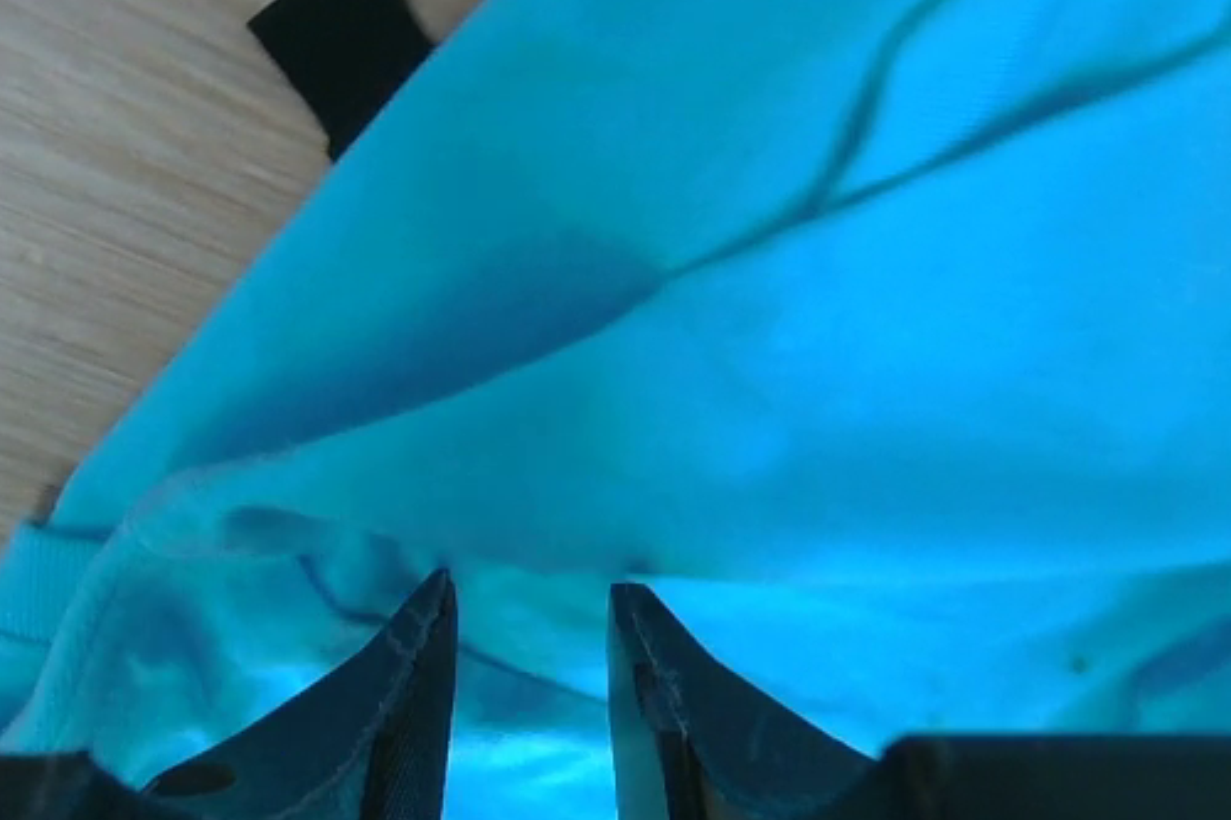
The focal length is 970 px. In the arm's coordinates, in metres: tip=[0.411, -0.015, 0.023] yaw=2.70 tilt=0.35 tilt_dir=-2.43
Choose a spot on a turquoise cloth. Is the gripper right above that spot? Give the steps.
Turquoise cloth: at (838, 264)
Where the gripper would land: (533, 581)
Gap right in the picture: about 0.041 m
Gap up in the picture: about 0.051 m
Picture right, in the arm's axes = (cos(yaw), sin(yaw)) = (cos(2.70), sin(2.70)) = (-0.904, 0.427)
Picture up, in the arm's axes = (-sin(yaw), cos(yaw)) = (-0.427, -0.904)
Move = gap right * picture right + gap up * picture up = 0.041 * (-0.904, 0.427) + 0.051 * (-0.427, -0.904) = (-0.059, -0.029) m
Goal = tip + move = (0.411, -0.015) + (-0.059, -0.029) = (0.352, -0.044) m
Distance to move = sqrt((-0.059)^2 + (-0.029)^2) = 0.066 m
Lined up (within 0.02 m)? 0.066 >= 0.02, so no
